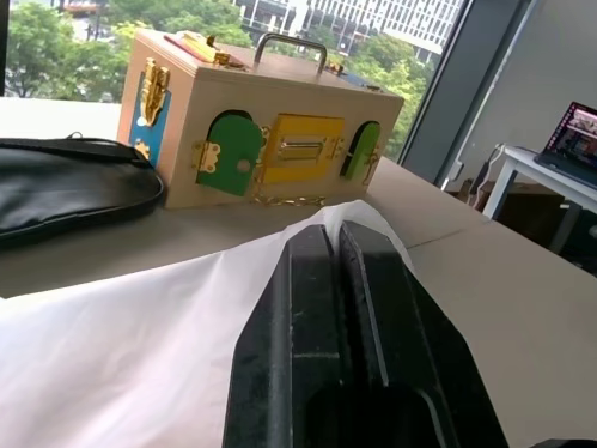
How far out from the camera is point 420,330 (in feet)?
0.215

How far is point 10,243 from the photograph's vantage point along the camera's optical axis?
26.8 cm

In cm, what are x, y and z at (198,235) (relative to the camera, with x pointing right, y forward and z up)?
(-8.0, 37.5, -0.9)

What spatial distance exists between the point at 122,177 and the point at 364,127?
26.9 cm

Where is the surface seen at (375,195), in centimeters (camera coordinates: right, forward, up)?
(9.4, 58.5, 3.5)

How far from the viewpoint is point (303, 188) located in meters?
0.486

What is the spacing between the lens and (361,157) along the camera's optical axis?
0.530 meters

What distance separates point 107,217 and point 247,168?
12.0cm

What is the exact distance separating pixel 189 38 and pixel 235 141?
0.330 feet

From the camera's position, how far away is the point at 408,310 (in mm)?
68

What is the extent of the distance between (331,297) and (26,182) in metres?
0.295

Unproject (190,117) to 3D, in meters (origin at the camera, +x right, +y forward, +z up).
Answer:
(-0.082, 0.358, 0.081)

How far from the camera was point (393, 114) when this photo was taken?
545 mm

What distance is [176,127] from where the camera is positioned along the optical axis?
36.6 centimetres

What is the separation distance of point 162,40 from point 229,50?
0.212ft

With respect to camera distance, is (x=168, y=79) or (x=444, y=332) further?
(x=168, y=79)

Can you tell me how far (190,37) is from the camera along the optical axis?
395 millimetres

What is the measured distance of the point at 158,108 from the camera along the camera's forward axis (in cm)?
37.6

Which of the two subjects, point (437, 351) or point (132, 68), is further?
point (132, 68)

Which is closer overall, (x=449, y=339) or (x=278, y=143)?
(x=449, y=339)

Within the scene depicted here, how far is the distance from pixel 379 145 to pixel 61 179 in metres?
0.351
